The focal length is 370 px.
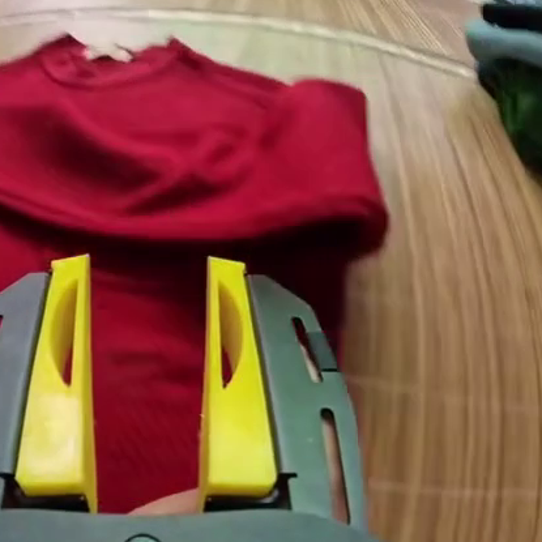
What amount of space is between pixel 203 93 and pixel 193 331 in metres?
0.27

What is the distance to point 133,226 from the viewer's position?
26.0 cm

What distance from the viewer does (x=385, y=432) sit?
233mm

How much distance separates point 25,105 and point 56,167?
0.12 meters

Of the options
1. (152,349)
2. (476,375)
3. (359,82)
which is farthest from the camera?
(359,82)

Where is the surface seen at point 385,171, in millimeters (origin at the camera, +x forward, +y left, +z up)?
(369, -121, 99)

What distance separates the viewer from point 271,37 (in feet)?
1.61

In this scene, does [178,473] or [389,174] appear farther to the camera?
[389,174]

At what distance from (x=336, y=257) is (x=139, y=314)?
0.476 ft

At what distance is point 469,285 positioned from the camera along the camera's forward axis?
1.032ft

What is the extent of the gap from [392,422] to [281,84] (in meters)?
0.35

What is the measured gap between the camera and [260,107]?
0.37 meters

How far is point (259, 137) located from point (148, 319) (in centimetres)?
20.3

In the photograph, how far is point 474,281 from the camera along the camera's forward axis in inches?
12.55

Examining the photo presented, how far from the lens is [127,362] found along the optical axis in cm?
21.4

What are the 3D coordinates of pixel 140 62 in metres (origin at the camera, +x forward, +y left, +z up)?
(0.397, 0.149, 0.267)

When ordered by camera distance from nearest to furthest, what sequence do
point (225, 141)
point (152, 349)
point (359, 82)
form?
1. point (152, 349)
2. point (225, 141)
3. point (359, 82)

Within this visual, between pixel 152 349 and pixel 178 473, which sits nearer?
pixel 178 473

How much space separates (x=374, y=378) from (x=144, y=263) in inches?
7.19

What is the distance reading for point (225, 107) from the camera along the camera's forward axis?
36.3 centimetres

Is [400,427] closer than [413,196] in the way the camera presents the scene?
Yes

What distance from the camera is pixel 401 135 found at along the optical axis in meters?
0.41

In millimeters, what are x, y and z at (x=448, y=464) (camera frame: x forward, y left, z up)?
(230, -133, -129)
